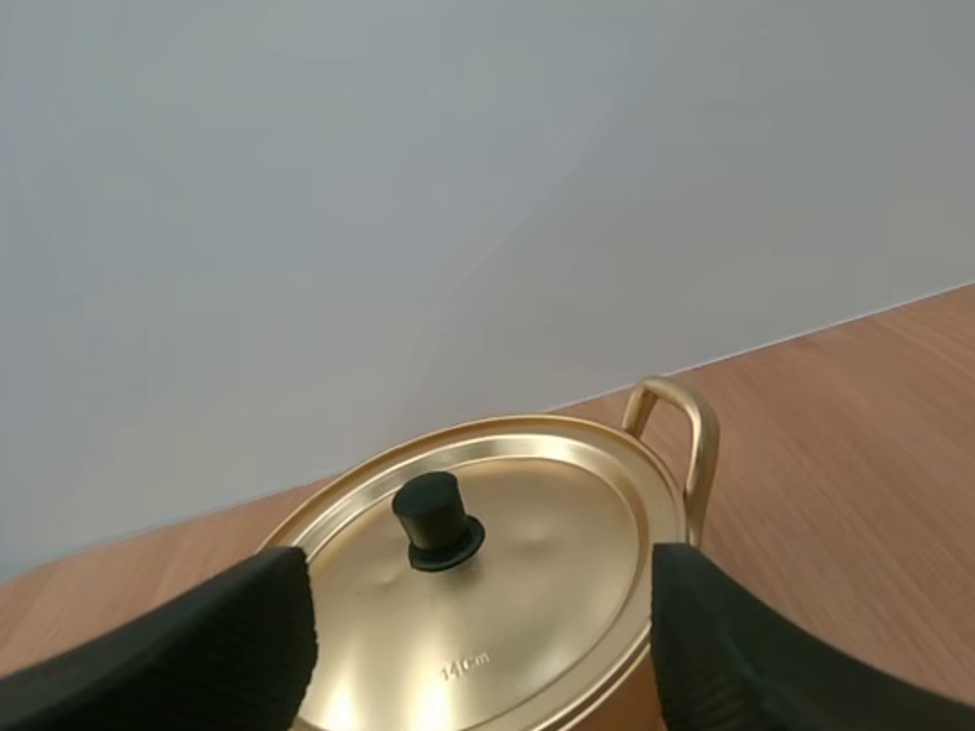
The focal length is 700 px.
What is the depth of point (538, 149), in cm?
37.3
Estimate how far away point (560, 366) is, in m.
0.44
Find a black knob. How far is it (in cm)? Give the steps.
Location: (436, 518)
Edge pixels: (423, 473), (454, 565)
Apparent size = √((454 - 423)² + (565 - 473)²) = 97 px
Real size ≈ 3.2 cm
Depth = focal length × real size / apparent size = 700 × 3.2 / 97 = 23.1 cm
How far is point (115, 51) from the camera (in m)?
0.32
